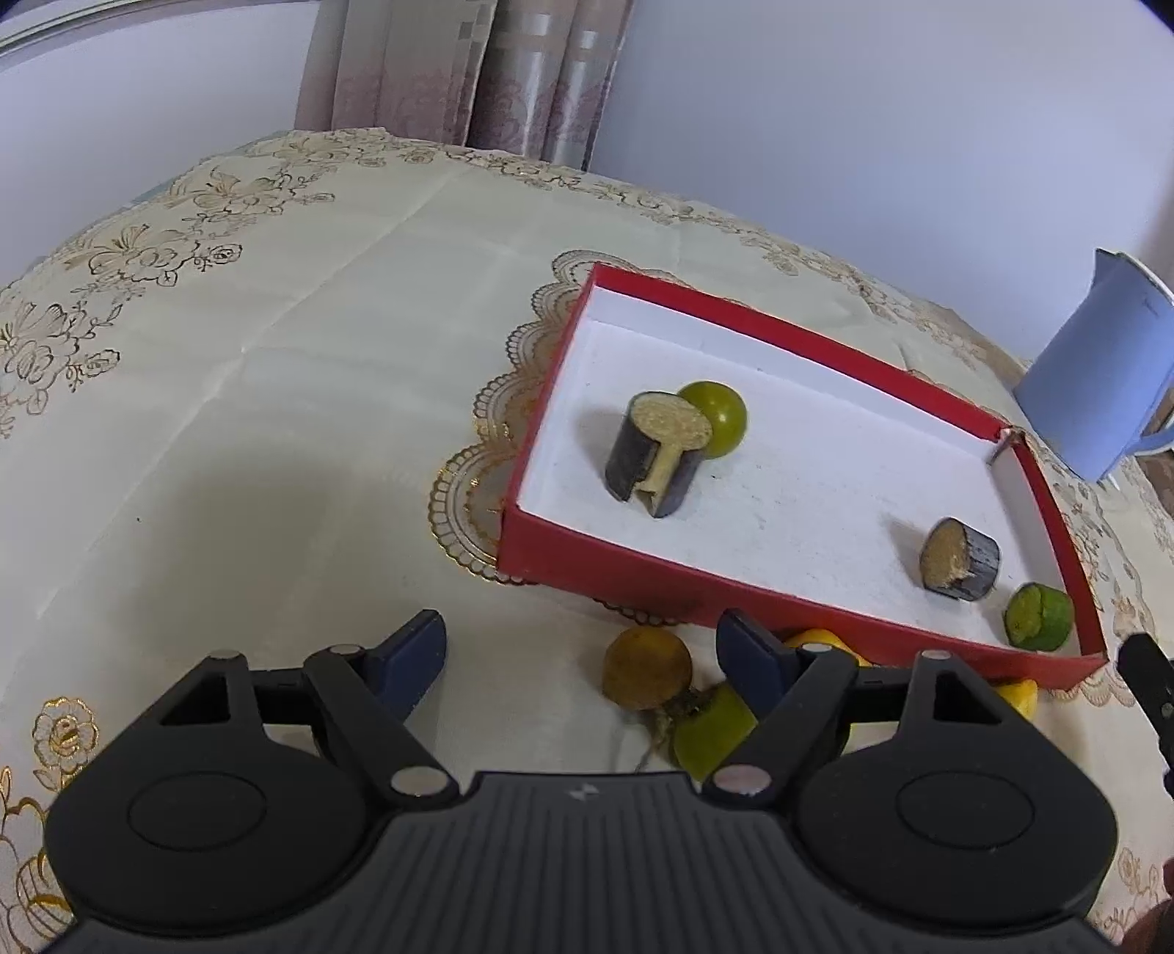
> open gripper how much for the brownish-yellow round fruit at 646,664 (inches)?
about 1.0 in
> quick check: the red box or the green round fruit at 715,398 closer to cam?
the red box
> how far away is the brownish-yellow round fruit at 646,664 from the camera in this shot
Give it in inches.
about 5.9 in
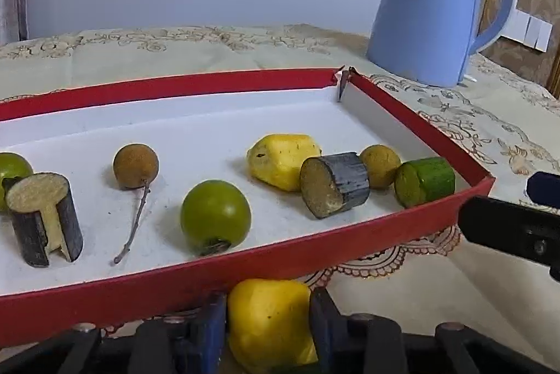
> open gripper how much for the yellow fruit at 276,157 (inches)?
about 1.2 in
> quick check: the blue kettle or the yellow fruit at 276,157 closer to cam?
the yellow fruit
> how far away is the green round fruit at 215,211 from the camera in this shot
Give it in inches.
about 7.5 in
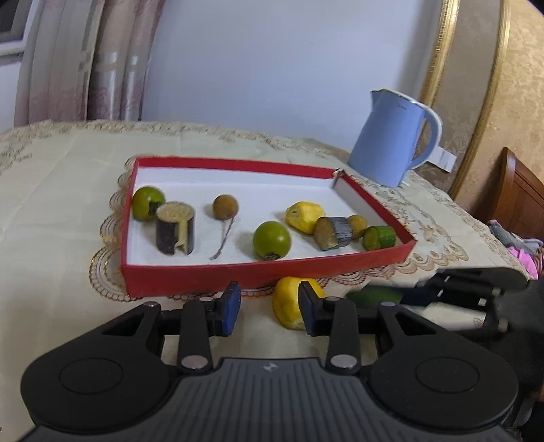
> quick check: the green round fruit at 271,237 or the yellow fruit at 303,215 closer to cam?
the green round fruit
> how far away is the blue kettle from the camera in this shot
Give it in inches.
about 21.4 in
